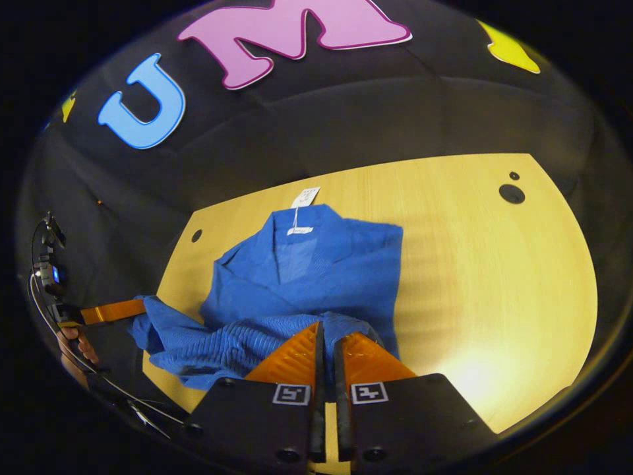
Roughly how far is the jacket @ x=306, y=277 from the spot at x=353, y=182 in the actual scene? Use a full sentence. The spot at x=353, y=182 lies at a distance from the jacket @ x=306, y=277 of about 267 mm.
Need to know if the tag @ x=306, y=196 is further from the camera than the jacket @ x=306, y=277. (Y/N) Y
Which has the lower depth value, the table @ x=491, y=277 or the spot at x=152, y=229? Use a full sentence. Between the table @ x=491, y=277 and the spot at x=152, y=229, the one more in the foreground is the table @ x=491, y=277.
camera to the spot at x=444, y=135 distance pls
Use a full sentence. In this image, the depth of the spot at x=444, y=135 is roughly 342 mm.
